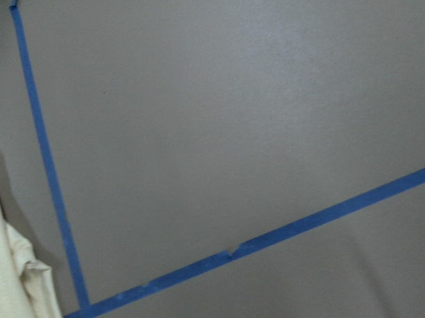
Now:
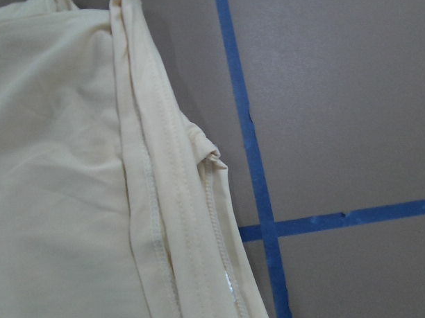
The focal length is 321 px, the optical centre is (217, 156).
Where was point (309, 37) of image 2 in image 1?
[105, 133]
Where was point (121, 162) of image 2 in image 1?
out of view
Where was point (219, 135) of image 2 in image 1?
[44, 240]
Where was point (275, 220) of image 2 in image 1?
[90, 303]
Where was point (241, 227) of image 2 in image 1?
[65, 315]
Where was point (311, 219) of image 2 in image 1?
[117, 296]
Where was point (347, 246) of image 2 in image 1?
[147, 313]
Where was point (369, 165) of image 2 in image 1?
[160, 236]
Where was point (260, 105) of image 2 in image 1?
[72, 205]
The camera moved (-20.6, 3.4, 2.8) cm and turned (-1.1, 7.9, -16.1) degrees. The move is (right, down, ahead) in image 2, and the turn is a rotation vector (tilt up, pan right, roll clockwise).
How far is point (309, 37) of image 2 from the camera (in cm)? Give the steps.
In image 1: (105, 133)
Lens distortion: small
Corrected for the turn = (105, 133) rotated by (1.1, -7.9, 16.1) degrees = (65, 87)
Shift in x = 65 − 309 = -244 px
Pixels from centre = 65 − 217 = -152 px
Depth = (focal length × move right − pixels from centre × move ahead) / shift = (321 × (-20.6) − (-152) × 2.8) / (-244) = (-6612.6 − (-425.6)) / (-244) = -6187 / (-244) = 25.4 cm
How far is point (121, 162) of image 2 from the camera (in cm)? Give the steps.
In image 1: out of view, so can't triangulate
Depth ≈ 22.6 cm
